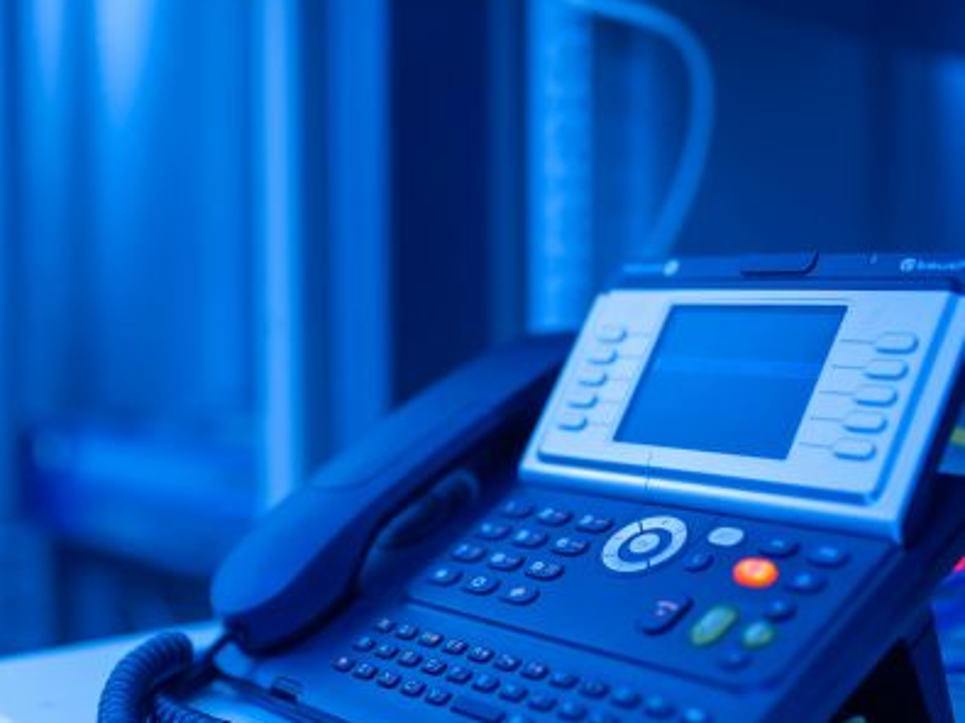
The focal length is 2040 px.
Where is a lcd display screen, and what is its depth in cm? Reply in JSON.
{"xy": [731, 379], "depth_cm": 78.0}
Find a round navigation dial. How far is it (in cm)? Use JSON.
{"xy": [643, 543], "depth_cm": 74.8}
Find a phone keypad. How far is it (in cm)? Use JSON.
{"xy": [524, 697], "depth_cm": 70.5}
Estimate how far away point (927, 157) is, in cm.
105.9
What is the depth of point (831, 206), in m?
1.06
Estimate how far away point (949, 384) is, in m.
0.71
